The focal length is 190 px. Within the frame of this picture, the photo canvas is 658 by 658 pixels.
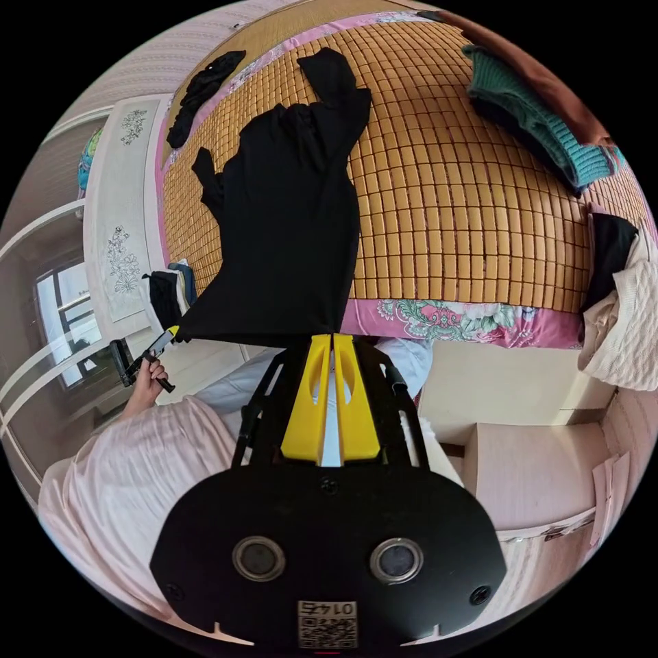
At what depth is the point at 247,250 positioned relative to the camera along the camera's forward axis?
502 mm

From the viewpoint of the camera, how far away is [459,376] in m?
0.896

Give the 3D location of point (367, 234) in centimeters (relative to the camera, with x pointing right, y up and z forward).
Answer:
(7.7, 20.4, 35.5)

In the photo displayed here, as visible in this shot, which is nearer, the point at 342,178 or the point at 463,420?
the point at 342,178

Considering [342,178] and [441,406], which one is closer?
[342,178]

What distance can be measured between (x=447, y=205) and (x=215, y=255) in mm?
748

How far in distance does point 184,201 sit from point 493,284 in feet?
3.946

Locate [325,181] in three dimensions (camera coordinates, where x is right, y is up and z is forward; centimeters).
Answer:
(-0.7, 32.8, 33.8)

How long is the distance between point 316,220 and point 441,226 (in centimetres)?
26.1

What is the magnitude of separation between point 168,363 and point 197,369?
0.820ft

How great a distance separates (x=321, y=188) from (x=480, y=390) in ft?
3.891

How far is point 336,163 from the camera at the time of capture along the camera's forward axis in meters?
0.309

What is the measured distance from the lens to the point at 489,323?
297 mm

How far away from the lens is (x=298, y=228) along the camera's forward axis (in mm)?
411

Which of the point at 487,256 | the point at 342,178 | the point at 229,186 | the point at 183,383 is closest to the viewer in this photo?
the point at 487,256

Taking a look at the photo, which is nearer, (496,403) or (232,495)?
(232,495)

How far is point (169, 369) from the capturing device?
117.1cm

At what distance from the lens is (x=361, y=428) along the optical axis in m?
0.065

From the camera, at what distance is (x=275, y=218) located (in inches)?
16.97

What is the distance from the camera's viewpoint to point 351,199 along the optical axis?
0.330 metres

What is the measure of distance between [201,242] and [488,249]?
938 millimetres

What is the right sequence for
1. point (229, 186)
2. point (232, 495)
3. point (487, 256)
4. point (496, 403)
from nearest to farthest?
point (232, 495) < point (487, 256) < point (229, 186) < point (496, 403)

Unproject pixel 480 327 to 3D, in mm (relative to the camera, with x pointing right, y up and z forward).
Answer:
(300, 15, 313)
